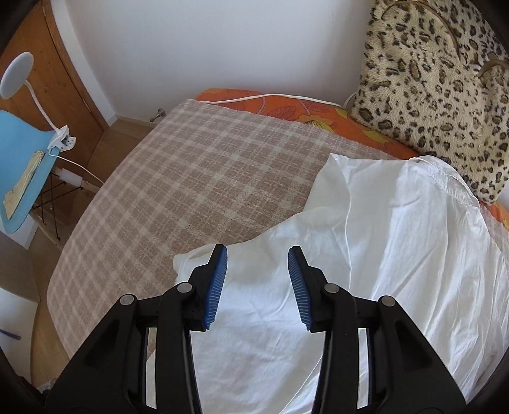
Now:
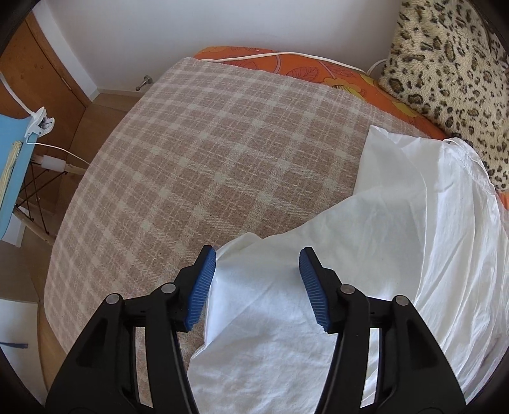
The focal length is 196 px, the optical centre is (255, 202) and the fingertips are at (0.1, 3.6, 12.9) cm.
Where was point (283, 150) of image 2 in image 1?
[251, 178]
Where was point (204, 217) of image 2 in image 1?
[185, 226]
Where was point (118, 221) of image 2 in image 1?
[123, 226]
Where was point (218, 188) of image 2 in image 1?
[198, 206]
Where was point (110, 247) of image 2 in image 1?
[114, 246]
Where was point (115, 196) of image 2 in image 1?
[123, 208]
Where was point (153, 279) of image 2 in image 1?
[142, 271]
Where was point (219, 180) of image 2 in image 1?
[199, 200]
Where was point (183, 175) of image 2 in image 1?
[174, 195]
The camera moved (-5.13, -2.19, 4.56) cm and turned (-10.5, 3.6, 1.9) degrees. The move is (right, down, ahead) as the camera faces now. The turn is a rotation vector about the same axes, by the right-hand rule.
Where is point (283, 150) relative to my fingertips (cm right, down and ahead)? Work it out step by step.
In image 1: (251, 178)
Lens distortion: small
With the camera's turn undone = (251, 178) rotated by (10.5, -3.6, -1.9) degrees = (237, 140)
Parallax in x = 237 - 283 = -46 px
Pixels from centre = 237 - 255 = -18 px
Depth = (focal length * move right - pixels from centre * move ahead) / parallax = (196 * (-5.13) - (-18) * 4.56) / (-46) = (-1005.48 - (-82.08)) / (-46) = -923.4 / (-46) = 20.1 cm
Right of the camera = (x - centre x) * depth / focal length = (283 - 255) * 20.1 / 196 = 2.9 cm
Down from the camera = (y - centre y) * depth / focal length = (150 - 202) * 20.1 / 196 = -5.3 cm
Offset = (right, down, depth) - fingertips = (2.9, -5.3, 20.1) - (0.1, 3.6, 12.9) = (2.8, -8.9, 7.2) cm
Between the fingers? no
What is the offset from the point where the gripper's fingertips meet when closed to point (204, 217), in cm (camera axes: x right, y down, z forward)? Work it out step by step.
In image 1: (185, 226)
Lens distortion: too large to triangulate
Estimated depth ≈ 17.6 cm
Right of the camera ≈ -4.8 cm
Down from the camera ≈ 1.4 cm
Offset = (right, down, depth) - fingertips = (-4.8, 1.4, 17.6) - (0.1, 3.6, 12.9) = (-4.9, -2.2, 4.7) cm
Between the fingers? no
